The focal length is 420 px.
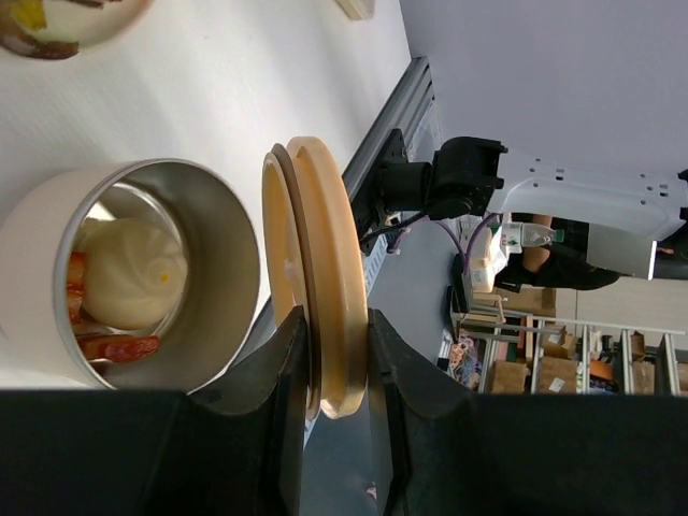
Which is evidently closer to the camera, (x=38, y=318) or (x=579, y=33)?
(x=38, y=318)

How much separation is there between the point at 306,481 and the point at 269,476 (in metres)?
0.42

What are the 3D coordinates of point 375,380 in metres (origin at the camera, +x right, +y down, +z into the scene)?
(0.007, 0.027, 0.095)

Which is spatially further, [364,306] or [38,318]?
[38,318]

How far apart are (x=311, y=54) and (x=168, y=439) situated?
0.43m

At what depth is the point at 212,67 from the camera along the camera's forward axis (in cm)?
29.5

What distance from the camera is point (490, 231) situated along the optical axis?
1.02m

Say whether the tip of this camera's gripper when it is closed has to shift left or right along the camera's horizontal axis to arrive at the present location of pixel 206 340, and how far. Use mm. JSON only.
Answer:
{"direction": "left", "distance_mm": 77}

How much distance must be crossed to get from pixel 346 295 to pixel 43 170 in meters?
0.18

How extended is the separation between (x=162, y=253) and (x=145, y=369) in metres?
0.06

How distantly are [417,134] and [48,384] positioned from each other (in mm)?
610

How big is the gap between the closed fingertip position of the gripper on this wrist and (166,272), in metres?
0.12

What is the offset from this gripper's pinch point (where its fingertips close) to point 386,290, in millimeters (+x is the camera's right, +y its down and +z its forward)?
(61, 22, 456)

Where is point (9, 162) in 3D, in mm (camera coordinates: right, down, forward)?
(-153, -45, 189)

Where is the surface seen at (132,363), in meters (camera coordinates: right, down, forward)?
(-0.108, 0.052, 0.212)

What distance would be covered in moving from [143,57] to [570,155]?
2.434 ft

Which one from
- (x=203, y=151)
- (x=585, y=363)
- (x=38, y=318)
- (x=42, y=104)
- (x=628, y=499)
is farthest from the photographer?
(x=585, y=363)

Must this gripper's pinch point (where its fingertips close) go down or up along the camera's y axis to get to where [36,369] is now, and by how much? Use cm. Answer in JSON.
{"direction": "down", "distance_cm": 3.3}

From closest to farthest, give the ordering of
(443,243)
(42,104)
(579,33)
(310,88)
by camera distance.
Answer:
(42,104)
(310,88)
(579,33)
(443,243)

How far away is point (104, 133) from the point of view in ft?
0.75

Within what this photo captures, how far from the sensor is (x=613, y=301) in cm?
355.1

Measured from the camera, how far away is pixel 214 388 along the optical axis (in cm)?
7.6

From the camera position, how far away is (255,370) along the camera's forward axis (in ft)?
0.29

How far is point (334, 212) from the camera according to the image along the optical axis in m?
0.12

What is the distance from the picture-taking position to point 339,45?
0.45 metres

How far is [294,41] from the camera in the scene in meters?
0.38

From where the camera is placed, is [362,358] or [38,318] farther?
[38,318]
